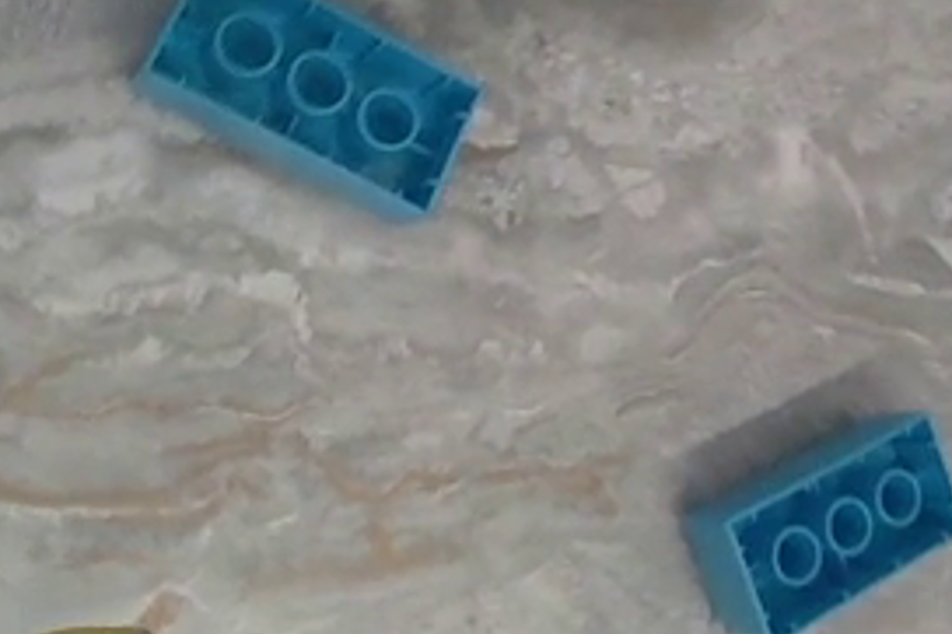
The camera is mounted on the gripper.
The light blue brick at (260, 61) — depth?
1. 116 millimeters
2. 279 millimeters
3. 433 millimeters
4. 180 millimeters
2.
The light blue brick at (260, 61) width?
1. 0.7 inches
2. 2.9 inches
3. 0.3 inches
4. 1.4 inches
4.
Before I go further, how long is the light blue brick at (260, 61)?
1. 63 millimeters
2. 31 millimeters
1.
